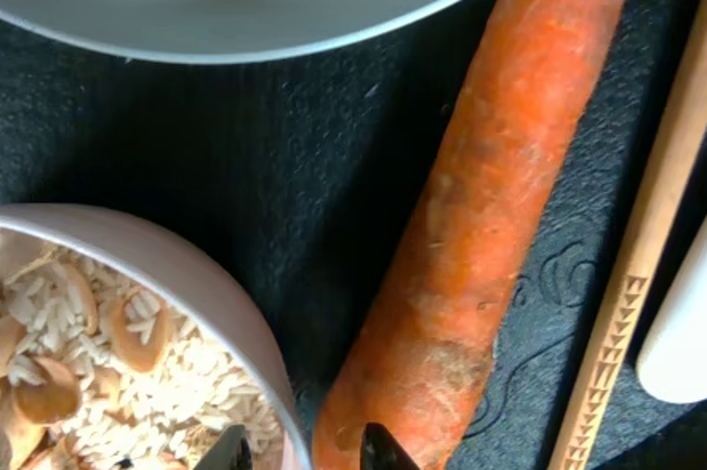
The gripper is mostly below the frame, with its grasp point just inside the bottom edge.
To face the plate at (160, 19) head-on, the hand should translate 2.7 cm to the left and 7.1 cm up.
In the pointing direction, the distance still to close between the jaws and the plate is 3.7 cm.
